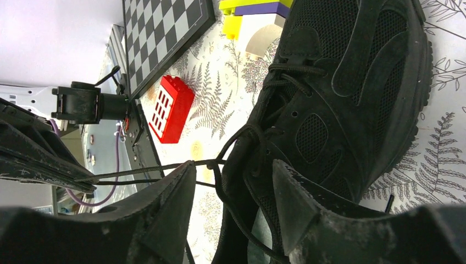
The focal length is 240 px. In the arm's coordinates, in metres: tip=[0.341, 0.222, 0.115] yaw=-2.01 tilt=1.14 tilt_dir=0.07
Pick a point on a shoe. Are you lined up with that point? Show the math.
Shoe: at (343, 96)
Spot straight below the gripper: (241, 163)
Offset right in the image ≈ 0.052 m
Offset up in the image ≈ 0.041 m
Image right, in the arm's axes = (cos(yaw), sin(yaw)) = (cos(-2.01), sin(-2.01)) = (-0.425, -0.905)
Image up, in the arm's axes = (-sin(yaw), cos(yaw)) = (0.905, -0.425)
Move = offset right × image right + offset up × image up = 0.052 × (-0.425, -0.905) + 0.041 × (0.905, -0.425) = (0.015, -0.064) m
New position = tip + move = (0.341, 0.222) + (0.015, -0.064) = (0.356, 0.158) m
Distance to move = √(0.015² + (-0.064)²) = 0.066 m
Lined up (within 0.02 m)? 0.066 ≥ 0.02, so no
